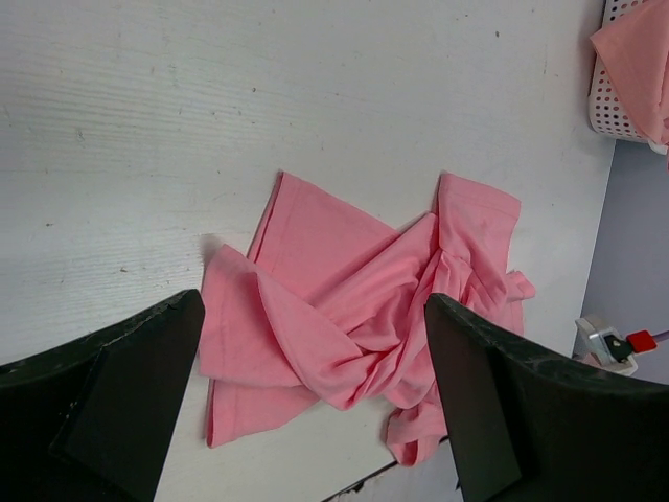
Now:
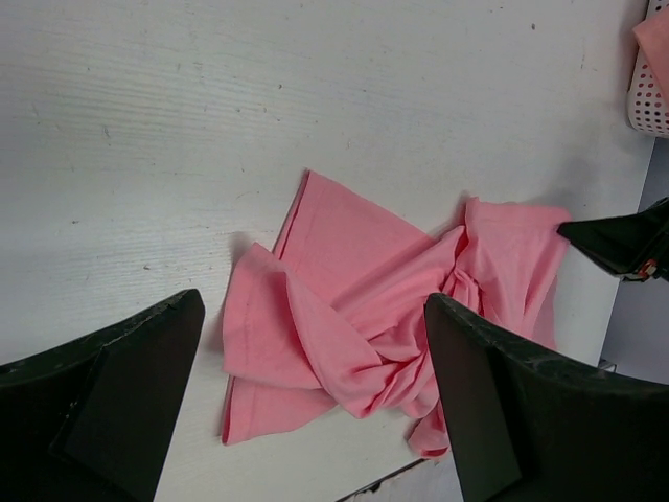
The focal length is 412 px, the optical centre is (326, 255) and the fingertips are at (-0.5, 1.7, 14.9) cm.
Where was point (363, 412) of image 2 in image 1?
[346, 404]
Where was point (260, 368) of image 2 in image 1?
[238, 369]
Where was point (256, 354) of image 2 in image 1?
[233, 355]
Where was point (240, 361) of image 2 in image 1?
[217, 363]
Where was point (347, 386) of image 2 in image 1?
[328, 380]
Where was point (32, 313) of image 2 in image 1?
[5, 317]
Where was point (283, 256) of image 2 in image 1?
[258, 256]
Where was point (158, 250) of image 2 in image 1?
[135, 252]
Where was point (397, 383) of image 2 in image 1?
[379, 372]
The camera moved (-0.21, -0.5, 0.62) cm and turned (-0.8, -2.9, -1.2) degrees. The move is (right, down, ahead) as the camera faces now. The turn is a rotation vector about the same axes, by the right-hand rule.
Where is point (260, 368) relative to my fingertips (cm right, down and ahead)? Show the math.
In image 1: (238, 369)
Lens distortion: small
Corrected for the turn = (238, 369) rotated by (0.8, 2.9, 1.2) degrees = (258, 360)
Shift in y = 360 - 368 = -8 px, too small to triangulate
Depth ≈ 30.7 cm
Right of the camera = (x - centre x) · depth / focal length = (260 - 326) · 30.7 / 412 = -4.9 cm
Down from the camera = (y - centre y) · depth / focal length = (368 - 255) · 30.7 / 412 = 8.4 cm
Offset = (right, down, depth) - fingertips = (-4.9, 8.4, 30.7) - (-0.5, 1.7, 14.9) = (-4.4, 6.7, 15.8) cm
Between the fingers? no
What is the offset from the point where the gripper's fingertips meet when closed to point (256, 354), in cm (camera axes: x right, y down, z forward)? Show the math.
In image 1: (233, 355)
Lens distortion: small
Corrected for the turn = (233, 355) rotated by (0.8, 2.9, 1.2) degrees = (253, 346)
Shift in y = 346 - 354 = -8 px, too small to triangulate
Depth ≈ 30.4 cm
Right of the camera = (x - centre x) · depth / focal length = (256 - 326) · 30.4 / 412 = -5.2 cm
Down from the camera = (y - centre y) · depth / focal length = (354 - 255) · 30.4 / 412 = 7.3 cm
Offset = (right, down, depth) - fingertips = (-5.2, 7.3, 30.4) - (-0.5, 1.7, 14.9) = (-4.7, 5.6, 15.5) cm
Between the fingers? no
